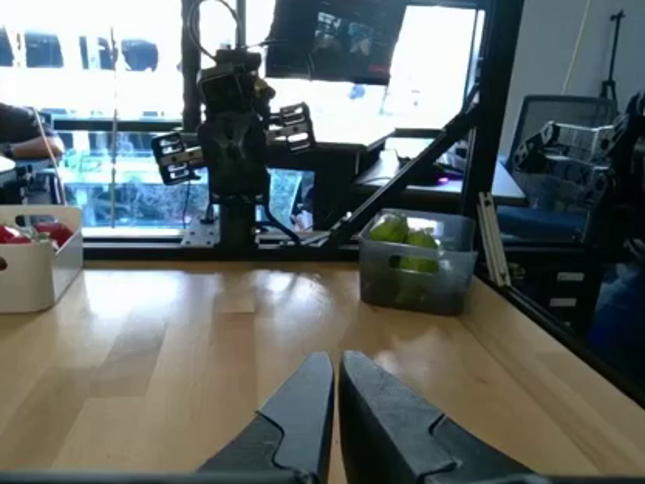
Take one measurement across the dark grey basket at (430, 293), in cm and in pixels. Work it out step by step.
Physical span: about 13.0 cm
Edges: (360, 255), (472, 267)
Span in pixels = sqrt((472 - 360)^2 + (267 - 255)^2) = 113 px
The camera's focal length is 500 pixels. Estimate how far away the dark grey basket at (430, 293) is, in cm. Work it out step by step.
Distance from the camera = focal length * physical span / span in pixels = 500 * 13.0 / 113 = 57.5 cm
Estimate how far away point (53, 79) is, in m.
3.238
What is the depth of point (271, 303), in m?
0.623
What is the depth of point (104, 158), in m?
3.383
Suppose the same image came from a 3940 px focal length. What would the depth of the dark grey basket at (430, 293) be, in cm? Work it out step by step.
Distance from the camera = focal length * physical span / span in pixels = 3940 * 13.0 / 113 = 453.3 cm
